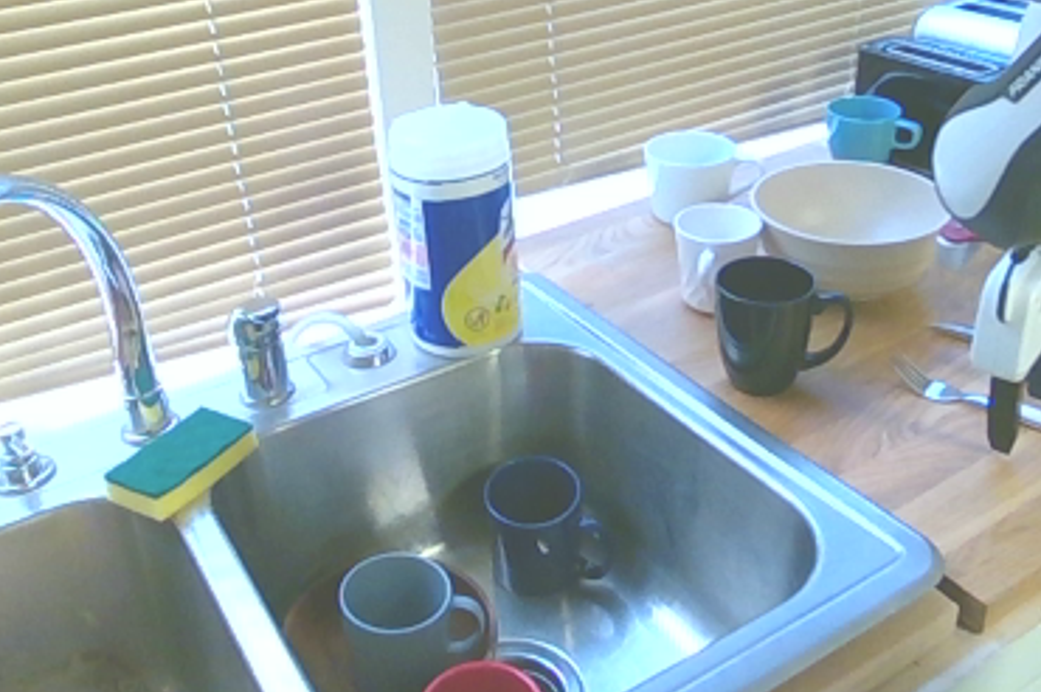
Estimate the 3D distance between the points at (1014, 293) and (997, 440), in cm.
15.8
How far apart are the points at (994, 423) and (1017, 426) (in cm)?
1.7
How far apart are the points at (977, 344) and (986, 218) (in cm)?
15.1
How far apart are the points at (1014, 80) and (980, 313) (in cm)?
20.7
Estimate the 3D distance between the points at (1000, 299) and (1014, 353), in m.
0.042
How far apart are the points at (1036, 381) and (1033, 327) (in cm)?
16.6
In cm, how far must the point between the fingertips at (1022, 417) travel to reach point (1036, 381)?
4.1
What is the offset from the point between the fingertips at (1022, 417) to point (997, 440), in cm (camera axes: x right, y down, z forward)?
-3.5, 1.0, -3.5
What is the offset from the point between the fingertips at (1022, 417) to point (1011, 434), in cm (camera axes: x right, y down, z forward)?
-3.0, 0.3, -4.7
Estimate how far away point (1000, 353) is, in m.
0.762
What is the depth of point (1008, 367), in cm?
76.1
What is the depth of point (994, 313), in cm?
75.2
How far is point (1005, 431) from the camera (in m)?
0.836
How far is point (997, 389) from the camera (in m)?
0.820
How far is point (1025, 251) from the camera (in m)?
0.756
